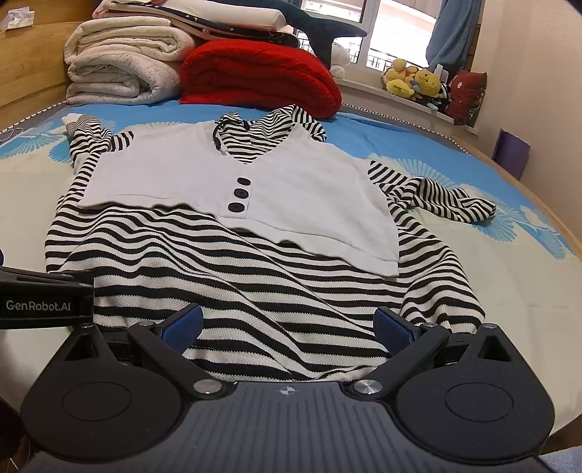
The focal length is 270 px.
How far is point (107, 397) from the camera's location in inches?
1.76

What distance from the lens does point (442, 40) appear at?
52.00 inches

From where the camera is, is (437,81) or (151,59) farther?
(437,81)

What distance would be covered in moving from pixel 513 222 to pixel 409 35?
6.434 ft

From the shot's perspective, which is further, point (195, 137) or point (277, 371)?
point (195, 137)

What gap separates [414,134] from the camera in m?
1.084

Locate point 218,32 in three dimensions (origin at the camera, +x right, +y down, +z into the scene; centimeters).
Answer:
(-26.0, -77.6, 74.2)

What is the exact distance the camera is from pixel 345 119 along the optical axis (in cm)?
97.2

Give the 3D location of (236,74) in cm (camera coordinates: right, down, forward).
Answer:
(-17.3, -55.9, 75.3)

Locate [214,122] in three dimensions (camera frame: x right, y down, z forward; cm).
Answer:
(-16.3, -26.5, 53.1)

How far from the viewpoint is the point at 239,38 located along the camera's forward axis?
765mm

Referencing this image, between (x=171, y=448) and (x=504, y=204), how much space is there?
2.962ft

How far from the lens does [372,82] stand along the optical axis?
1760 millimetres

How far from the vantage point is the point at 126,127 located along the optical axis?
0.558 metres

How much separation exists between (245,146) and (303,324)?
1.297 ft

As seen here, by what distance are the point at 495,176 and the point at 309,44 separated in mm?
953

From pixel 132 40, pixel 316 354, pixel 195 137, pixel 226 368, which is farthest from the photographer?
pixel 132 40

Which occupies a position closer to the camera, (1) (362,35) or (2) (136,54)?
(2) (136,54)

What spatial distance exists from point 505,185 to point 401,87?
75.1 cm

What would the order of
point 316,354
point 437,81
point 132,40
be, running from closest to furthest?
point 316,354 < point 132,40 < point 437,81

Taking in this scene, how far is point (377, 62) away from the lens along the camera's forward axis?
175.1 cm

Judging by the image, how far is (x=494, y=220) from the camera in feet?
1.636
